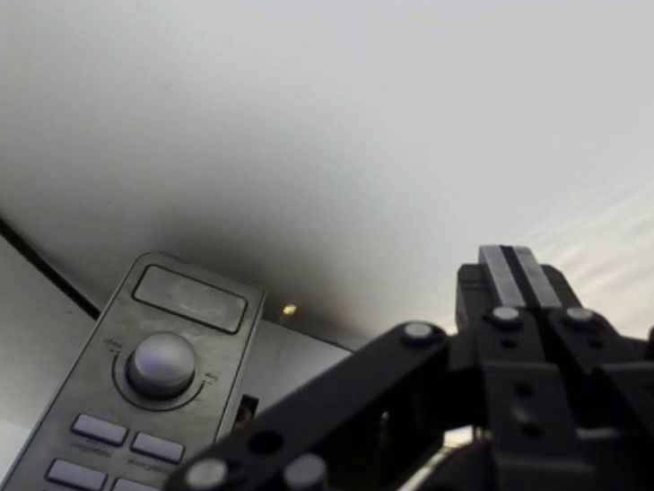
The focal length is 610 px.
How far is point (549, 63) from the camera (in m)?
0.281
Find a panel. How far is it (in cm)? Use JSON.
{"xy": [89, 392], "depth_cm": 29.0}
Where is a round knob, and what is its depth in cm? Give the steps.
Pixel: (162, 365)
Edges: (125, 367), (196, 367)
Apparent size = 196 - 125 = 71 px
Actual size ~ 3.3 cm
Depth = focal length * actual size / apparent size = 610 * 3.3 / 71 = 28.4 cm
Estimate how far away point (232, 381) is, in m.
0.326
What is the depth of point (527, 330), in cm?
12.2
